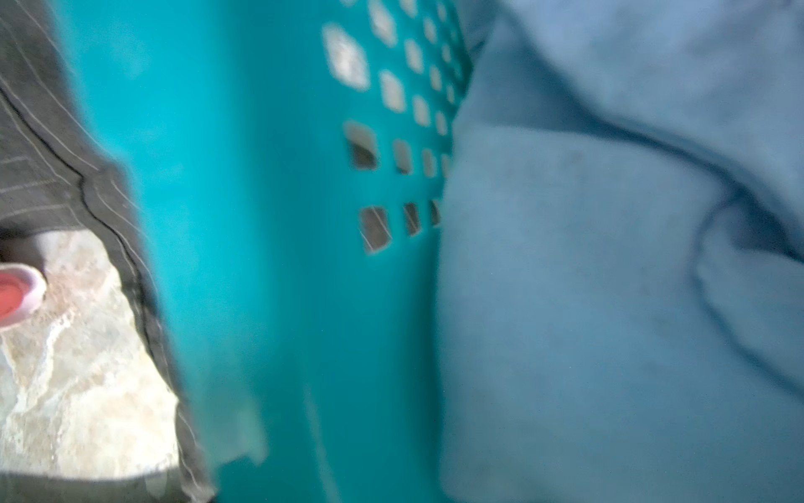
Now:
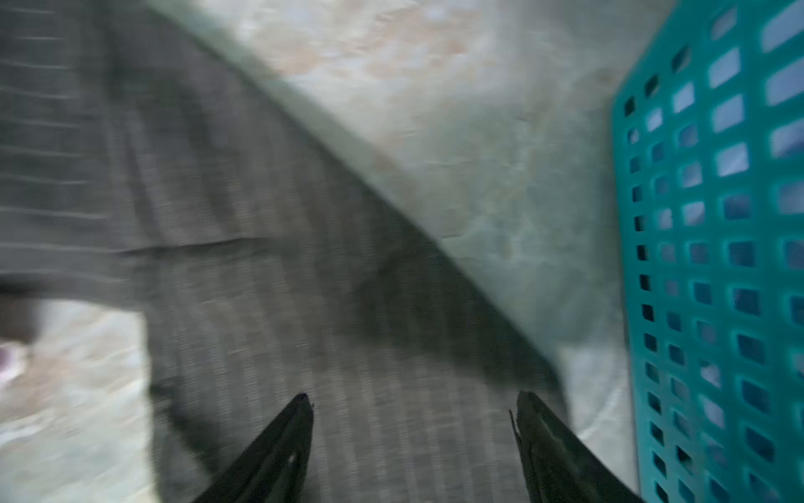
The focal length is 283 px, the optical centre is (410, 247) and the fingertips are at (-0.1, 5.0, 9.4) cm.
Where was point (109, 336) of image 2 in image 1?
[81, 250]
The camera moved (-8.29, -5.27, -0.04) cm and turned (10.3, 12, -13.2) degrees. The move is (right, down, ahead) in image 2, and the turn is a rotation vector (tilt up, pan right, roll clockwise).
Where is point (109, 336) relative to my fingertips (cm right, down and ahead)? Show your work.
Same point in image 1: (81, 250)
Lens distortion: small
Without the rotation = (81, 250) rotated by (-10.3, -12, 13.2) degrees = (-96, 201)
Shift in x = -96 - 109 = -205 px
Pixels from centre = -96 - 410 = -506 px
Depth = (focal length · move right - pixels from centre · move ahead) / shift = (283 · (-8.29) - (-506) · (-0.04)) / (-205) = (-2346.07 - 20.24) / (-205) = -2366.31 / (-205) = 11.5 cm
Right of the camera ≈ -12.3 cm
Down from the camera ≈ 3.4 cm
From the fingertips = (right, down, depth) - fingertips = (-12.3, 3.4, 11.5) - (-0.1, 5.0, 9.4) = (-12.2, -1.6, 2.1) cm
Between the fingers? no
